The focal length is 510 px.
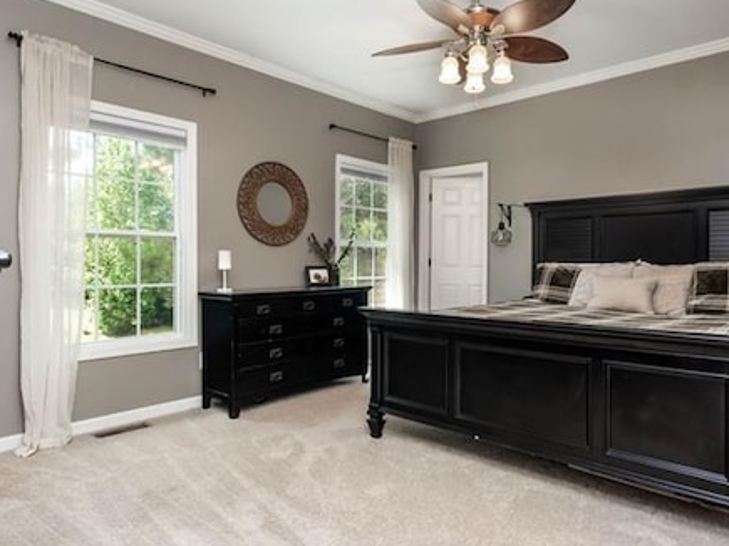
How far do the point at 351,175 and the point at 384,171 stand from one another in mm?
417

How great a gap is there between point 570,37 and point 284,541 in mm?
3695

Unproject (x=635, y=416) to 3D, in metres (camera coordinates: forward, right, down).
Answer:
(2.18, 1.22, 0.64)

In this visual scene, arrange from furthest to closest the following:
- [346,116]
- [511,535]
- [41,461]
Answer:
[346,116], [41,461], [511,535]

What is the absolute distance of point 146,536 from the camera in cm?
219

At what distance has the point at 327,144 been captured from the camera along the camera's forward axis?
16.2 feet

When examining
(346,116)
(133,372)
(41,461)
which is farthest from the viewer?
(346,116)

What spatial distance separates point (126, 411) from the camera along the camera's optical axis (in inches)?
146

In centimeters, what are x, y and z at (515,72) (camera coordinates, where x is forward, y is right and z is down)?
(439, 135, -178)

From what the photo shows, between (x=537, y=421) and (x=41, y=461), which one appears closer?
(x=537, y=421)

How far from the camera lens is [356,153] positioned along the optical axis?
5.19m

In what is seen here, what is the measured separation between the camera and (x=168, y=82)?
3858 mm

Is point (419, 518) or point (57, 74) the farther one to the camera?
point (57, 74)

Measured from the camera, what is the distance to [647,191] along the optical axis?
402 centimetres

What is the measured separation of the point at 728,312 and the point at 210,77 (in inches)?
162

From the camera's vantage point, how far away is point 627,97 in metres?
4.14

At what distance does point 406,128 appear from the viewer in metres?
5.74

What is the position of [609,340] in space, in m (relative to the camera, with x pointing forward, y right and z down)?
(2.24, 1.12, 0.31)

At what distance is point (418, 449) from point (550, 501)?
0.90m

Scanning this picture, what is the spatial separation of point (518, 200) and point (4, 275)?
160 inches

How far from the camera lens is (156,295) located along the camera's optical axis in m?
3.97

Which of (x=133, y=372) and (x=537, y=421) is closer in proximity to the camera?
(x=537, y=421)

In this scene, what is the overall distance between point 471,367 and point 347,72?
2.97 m
